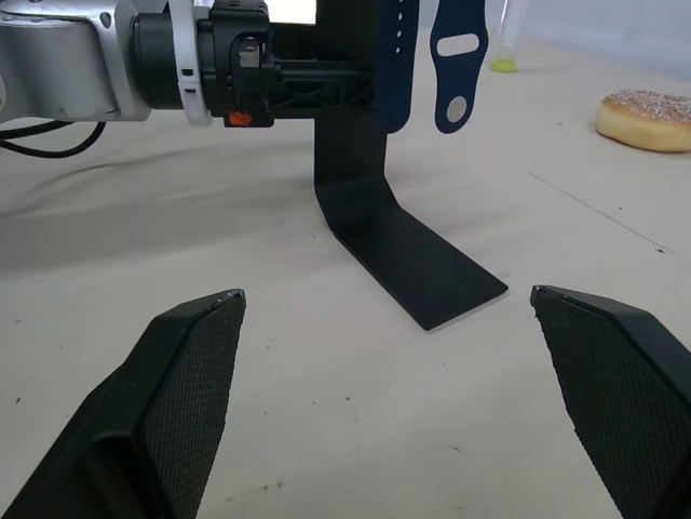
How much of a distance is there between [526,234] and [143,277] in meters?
0.222

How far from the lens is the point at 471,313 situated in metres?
0.205

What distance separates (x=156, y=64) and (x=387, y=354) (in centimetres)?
17.8

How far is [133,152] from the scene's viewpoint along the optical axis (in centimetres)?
33.1

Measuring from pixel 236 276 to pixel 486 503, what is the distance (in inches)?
5.90

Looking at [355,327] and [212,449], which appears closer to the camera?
[212,449]

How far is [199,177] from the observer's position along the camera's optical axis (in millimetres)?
303

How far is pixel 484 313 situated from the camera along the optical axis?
0.673ft

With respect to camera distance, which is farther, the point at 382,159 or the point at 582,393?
the point at 382,159

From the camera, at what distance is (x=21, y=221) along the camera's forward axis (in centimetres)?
25.4

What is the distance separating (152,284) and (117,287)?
0.67 inches

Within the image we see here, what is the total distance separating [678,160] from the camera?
14.35 inches

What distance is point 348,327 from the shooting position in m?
0.196

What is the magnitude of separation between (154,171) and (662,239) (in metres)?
0.344

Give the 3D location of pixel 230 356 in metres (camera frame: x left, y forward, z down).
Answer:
(0.024, 0.092, 0.021)

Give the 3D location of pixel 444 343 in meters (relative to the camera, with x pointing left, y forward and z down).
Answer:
(-0.045, 0.189, 0.038)

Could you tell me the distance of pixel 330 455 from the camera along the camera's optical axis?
147 millimetres

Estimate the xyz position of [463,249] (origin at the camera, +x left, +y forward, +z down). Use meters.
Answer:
(-0.071, 0.249, -0.005)

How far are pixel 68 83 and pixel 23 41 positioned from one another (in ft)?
0.072

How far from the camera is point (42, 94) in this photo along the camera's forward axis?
0.674ft

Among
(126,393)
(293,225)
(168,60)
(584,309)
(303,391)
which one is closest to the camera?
(126,393)

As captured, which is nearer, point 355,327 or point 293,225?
point 355,327

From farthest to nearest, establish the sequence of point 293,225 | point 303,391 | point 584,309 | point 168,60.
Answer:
point 293,225
point 168,60
point 303,391
point 584,309
